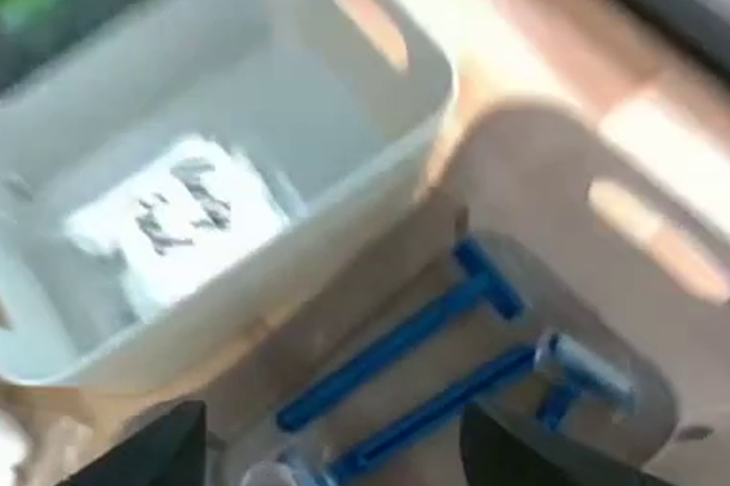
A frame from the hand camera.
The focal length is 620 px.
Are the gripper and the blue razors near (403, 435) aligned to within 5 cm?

no

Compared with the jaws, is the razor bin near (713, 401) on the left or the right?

right

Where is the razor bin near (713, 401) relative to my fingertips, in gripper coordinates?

14.7 cm to the right, 5.0 cm down and 10.9 cm forward

